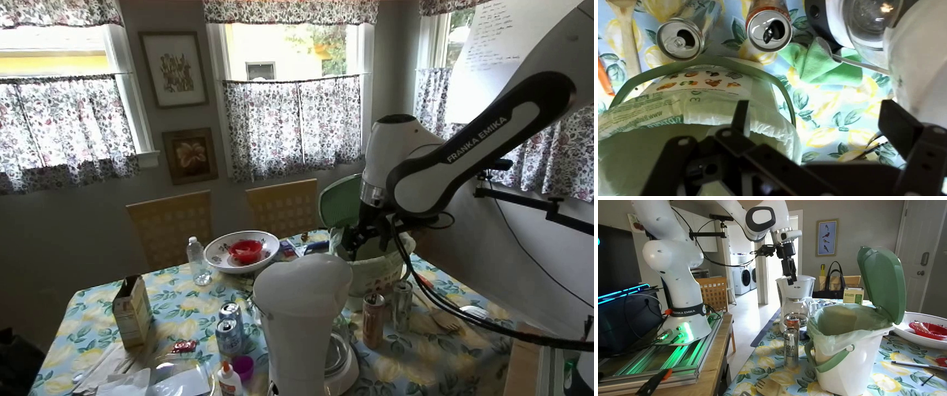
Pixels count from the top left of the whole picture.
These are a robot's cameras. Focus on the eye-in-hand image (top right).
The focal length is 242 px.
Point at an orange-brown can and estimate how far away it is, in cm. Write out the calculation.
Position in the image: (768, 18)
Endpoints: (746, 20), (789, 15)
Size in the image = √((789 - 746)² + (20 - 15)²) = 43 px
Real size ≈ 5.2 cm
Distance from the camera = focal length · real size / size in the image = 242 · 5.2 / 43 = 29.3 cm
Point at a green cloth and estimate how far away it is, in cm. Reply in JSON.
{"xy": [822, 64], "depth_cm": 43.2}
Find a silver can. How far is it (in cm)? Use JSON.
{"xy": [689, 28], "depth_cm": 29.3}
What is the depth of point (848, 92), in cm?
52.7
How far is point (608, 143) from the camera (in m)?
0.33
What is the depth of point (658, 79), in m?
0.41
